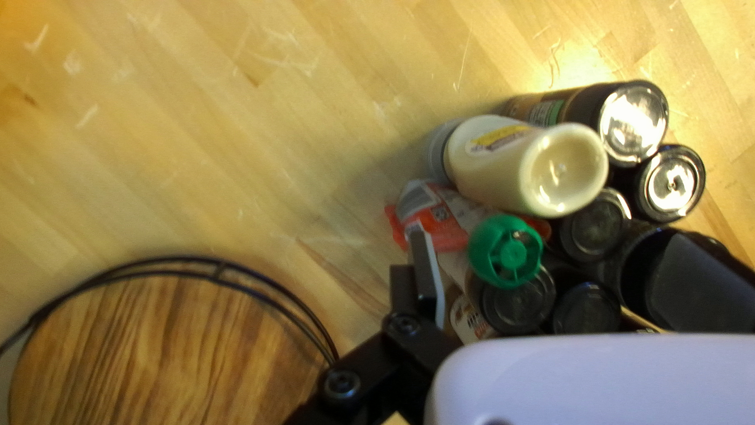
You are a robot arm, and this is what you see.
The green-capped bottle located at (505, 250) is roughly 3.3 centimeters across.
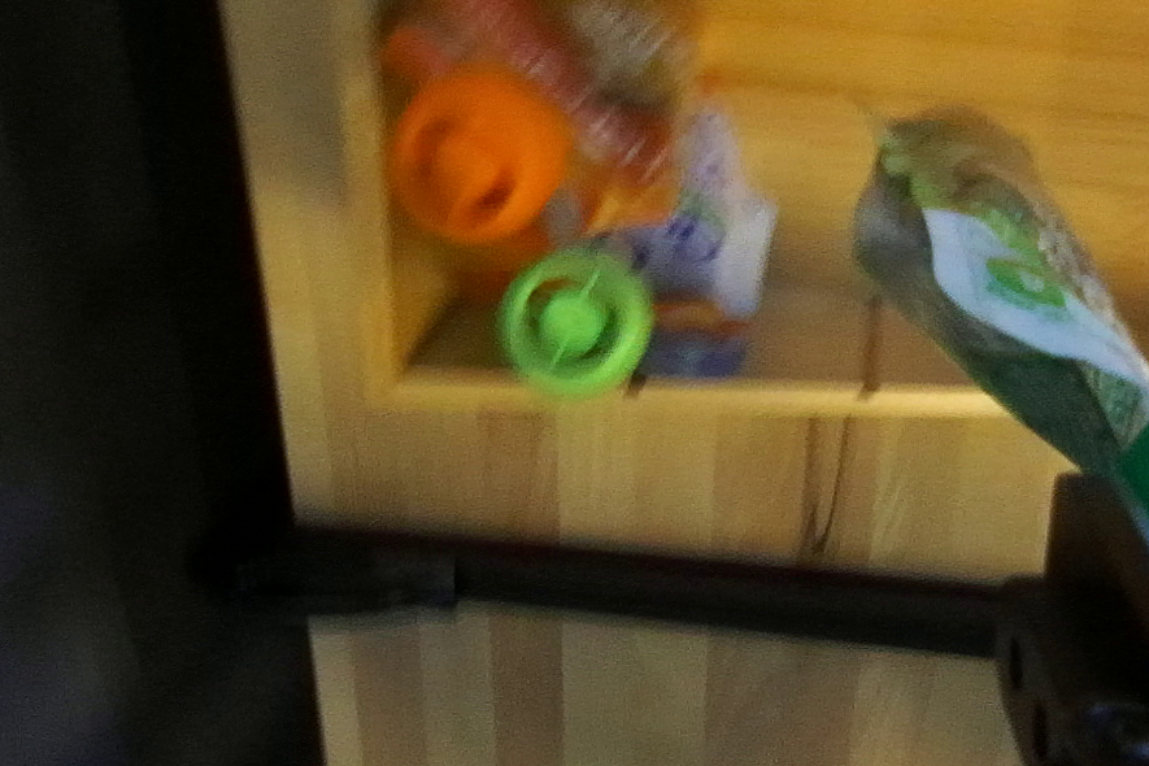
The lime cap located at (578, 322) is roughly 3.3 centimeters across.
